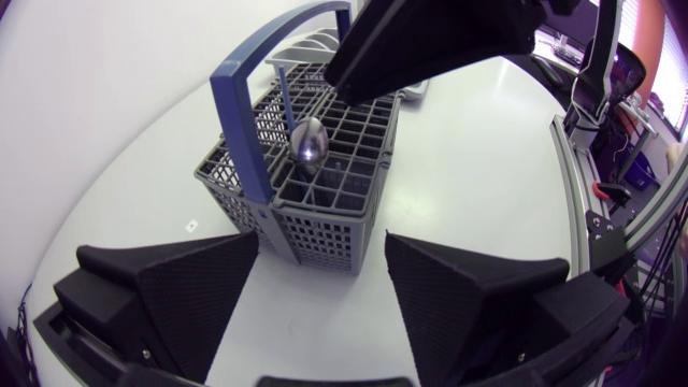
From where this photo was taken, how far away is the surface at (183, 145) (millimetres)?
Depth: 405 mm.
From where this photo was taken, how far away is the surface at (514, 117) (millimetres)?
Depth: 406 mm.
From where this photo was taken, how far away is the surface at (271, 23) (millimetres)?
Depth: 128 mm.
